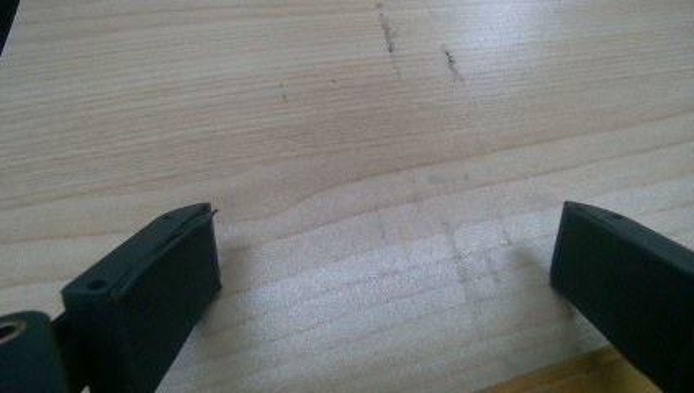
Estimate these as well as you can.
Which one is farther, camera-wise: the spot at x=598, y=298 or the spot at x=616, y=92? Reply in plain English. In this photo, of the spot at x=598, y=298 and the spot at x=616, y=92, the more distant one is the spot at x=616, y=92.
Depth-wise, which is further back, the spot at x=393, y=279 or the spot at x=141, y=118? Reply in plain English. Looking at the spot at x=393, y=279 and the spot at x=141, y=118, the one further back is the spot at x=141, y=118.
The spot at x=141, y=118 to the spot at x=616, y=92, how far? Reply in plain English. The spot at x=616, y=92 lies at a distance from the spot at x=141, y=118 of about 16.9 cm.
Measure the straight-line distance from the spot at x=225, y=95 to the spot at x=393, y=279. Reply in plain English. As the crow flies, the spot at x=225, y=95 to the spot at x=393, y=279 is 8.7 cm.
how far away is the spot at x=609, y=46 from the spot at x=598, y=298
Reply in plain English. Measured in 3D, the distance from the spot at x=598, y=298 to the spot at x=609, y=46 is 11.3 cm.
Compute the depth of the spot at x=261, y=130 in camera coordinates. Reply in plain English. The estimated depth of the spot at x=261, y=130 from the camera is 12.0 cm.
